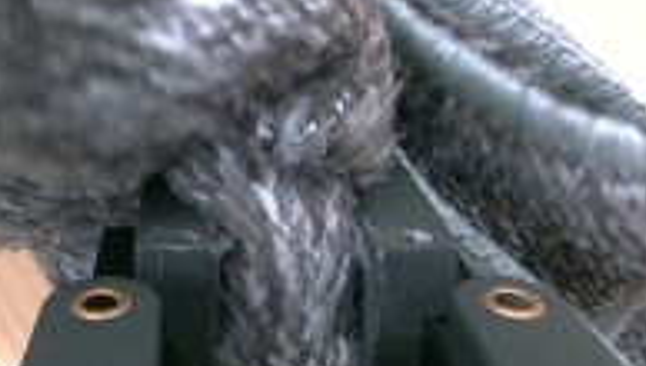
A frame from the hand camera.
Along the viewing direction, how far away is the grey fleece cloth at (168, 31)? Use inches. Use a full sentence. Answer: In this image, the depth of the grey fleece cloth at (168, 31) is roughly 3.1 inches.
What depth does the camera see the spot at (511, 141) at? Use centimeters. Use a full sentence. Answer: The spot at (511, 141) is at a depth of 9.5 centimeters.
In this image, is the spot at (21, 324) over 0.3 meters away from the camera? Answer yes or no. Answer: No
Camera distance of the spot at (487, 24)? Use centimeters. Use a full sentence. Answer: The spot at (487, 24) lies at roughly 9.4 centimeters from the camera.
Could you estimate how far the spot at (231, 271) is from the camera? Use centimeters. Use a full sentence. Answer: Measured from the camera, the spot at (231, 271) is 7.9 centimeters away.
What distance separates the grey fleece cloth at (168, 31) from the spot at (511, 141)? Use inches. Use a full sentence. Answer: Measured in 3D, the distance from the grey fleece cloth at (168, 31) to the spot at (511, 141) is 1.8 inches.
